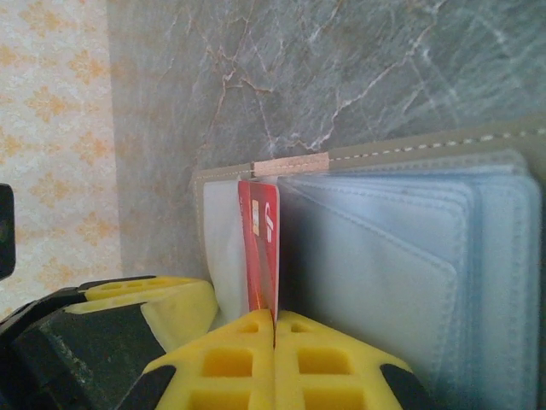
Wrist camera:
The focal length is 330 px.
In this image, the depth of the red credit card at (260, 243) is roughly 101 mm.
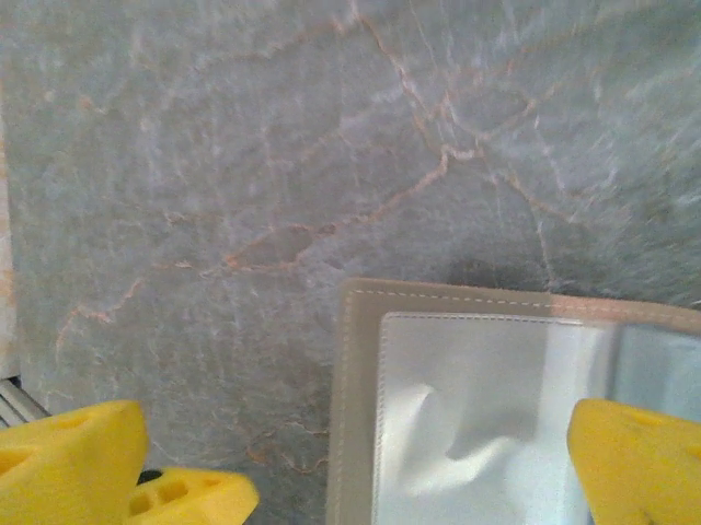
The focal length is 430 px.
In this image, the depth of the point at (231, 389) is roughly 227 mm.
